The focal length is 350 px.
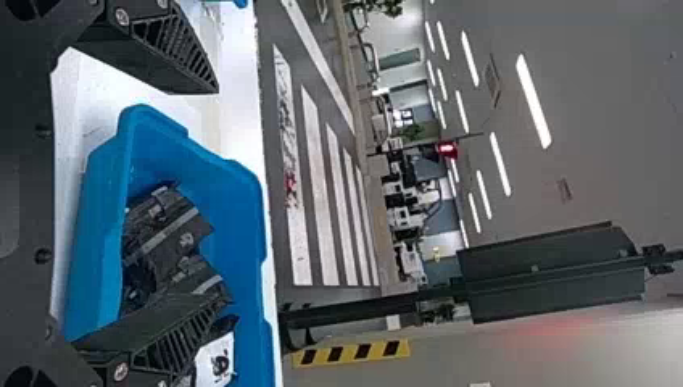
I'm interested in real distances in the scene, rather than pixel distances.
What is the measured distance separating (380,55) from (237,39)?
7.461 meters

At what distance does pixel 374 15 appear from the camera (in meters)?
7.368

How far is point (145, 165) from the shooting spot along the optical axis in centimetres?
38.2

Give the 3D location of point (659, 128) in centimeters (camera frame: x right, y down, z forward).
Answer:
(212.5, -43.3, 235.9)

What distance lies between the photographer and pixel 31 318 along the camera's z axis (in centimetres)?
8.5

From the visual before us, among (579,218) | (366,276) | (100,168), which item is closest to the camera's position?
(100,168)

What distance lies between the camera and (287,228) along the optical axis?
9.096ft

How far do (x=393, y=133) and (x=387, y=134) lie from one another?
15.6cm

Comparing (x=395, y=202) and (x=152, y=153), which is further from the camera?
(x=395, y=202)

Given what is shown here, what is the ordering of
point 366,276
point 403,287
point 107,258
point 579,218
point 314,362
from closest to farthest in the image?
point 107,258 < point 314,362 < point 579,218 < point 366,276 < point 403,287

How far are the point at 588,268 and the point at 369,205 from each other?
601.7 cm

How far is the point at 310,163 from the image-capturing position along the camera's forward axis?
3689 millimetres

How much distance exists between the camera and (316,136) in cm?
415.7

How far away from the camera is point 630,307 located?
218.2 centimetres

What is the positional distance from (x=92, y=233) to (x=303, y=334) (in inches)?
99.36

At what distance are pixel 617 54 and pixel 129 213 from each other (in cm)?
340.4

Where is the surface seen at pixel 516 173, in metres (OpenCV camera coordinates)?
(2.791, -0.306, 5.747)

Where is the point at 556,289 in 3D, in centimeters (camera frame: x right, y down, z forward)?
(91.3, 42.5, 151.2)

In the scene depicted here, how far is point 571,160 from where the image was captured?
374.8 centimetres

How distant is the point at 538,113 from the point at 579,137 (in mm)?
887

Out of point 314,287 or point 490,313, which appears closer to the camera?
point 490,313

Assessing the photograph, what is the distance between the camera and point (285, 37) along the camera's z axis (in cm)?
378.2

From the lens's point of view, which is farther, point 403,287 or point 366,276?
point 403,287
